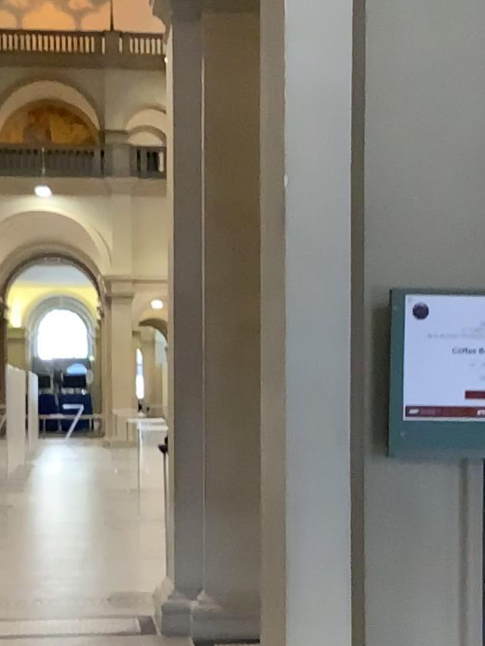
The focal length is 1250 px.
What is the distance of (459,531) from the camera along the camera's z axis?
3.15m

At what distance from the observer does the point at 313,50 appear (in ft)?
11.1

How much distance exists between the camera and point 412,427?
299cm

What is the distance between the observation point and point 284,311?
133 inches

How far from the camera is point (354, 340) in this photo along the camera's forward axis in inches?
128

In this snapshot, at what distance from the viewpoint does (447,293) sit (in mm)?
3194

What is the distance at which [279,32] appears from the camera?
3.45 meters

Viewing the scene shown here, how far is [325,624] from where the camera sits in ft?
10.8
